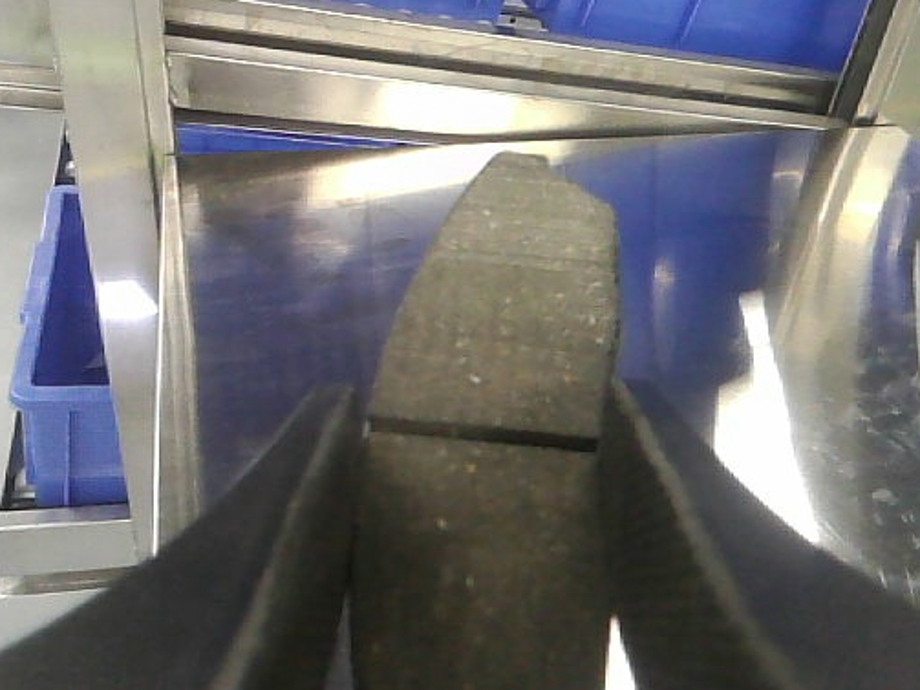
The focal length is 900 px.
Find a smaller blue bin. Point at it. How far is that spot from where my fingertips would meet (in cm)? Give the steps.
Where the fingertips would meet: pixel (486, 442), depth ≈ 12.0 cm
Smaller blue bin: pixel (61, 394), depth ≈ 80.7 cm
Ahead = object depth − fingertip depth = 80.7 − 12.0 = 68.7 cm
Right of the fingertips ≈ -37.6 cm
Down from the fingertips ≈ 12.8 cm
Total distance = √(ahead² + right² + down²) = √(68.7² + (-37.6)² + 12.8²) = 79.4 cm
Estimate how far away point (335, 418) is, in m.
0.105
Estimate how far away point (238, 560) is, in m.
0.076
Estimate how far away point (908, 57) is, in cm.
76.3
